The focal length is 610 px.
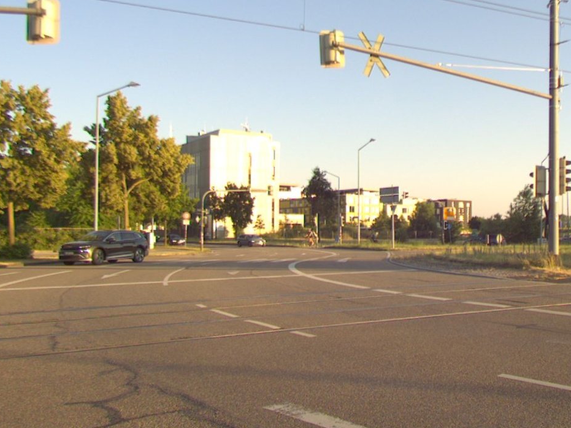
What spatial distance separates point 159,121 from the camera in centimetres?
4278

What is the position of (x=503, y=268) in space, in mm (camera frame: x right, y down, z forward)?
(7081, 1743, 19105)

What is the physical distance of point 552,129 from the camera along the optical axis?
59.1ft

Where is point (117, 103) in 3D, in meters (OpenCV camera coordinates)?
(-10.81, -7.07, 42.81)

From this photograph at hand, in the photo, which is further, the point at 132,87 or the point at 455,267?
the point at 132,87

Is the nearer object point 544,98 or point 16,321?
point 16,321

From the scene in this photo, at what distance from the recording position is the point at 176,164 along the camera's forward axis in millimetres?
45075

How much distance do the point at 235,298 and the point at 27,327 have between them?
445 centimetres

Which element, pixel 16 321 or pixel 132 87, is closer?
pixel 16 321

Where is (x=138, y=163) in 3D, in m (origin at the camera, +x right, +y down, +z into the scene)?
(-9.40, -3.23, 42.31)

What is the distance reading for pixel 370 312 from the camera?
10.6 meters

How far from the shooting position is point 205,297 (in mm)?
14029

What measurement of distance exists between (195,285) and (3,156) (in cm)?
2030

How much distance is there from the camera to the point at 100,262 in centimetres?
3018

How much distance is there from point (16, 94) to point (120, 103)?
29.6ft

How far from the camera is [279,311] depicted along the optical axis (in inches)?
438

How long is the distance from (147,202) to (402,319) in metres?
37.3

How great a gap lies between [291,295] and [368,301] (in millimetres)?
2324

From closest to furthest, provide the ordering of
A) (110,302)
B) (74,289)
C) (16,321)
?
(16,321) → (110,302) → (74,289)

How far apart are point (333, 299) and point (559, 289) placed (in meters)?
5.21

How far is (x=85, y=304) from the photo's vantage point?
13563 millimetres

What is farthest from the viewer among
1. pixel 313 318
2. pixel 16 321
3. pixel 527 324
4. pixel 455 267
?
pixel 455 267

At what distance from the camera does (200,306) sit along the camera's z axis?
12.3 meters
